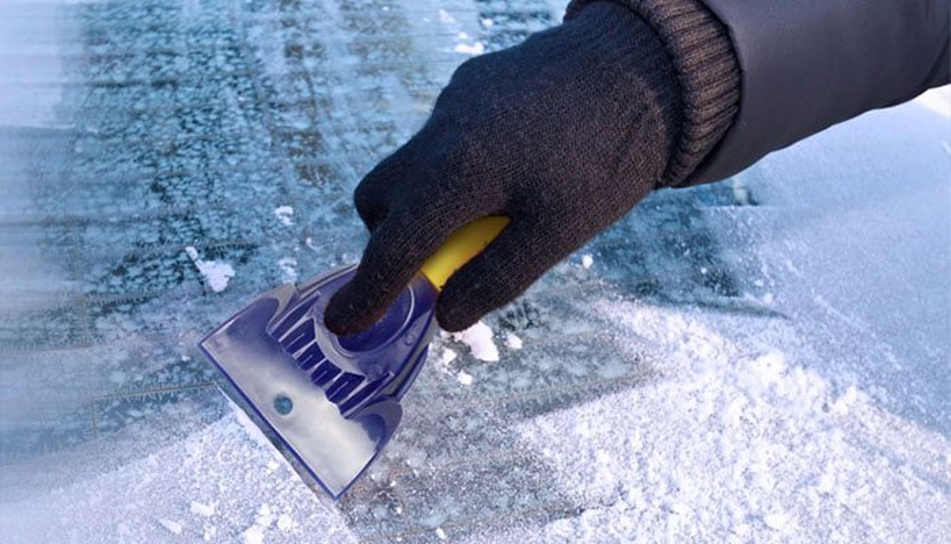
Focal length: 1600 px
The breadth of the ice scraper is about 0.09 metres.
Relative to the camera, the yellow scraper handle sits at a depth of 0.75 metres.
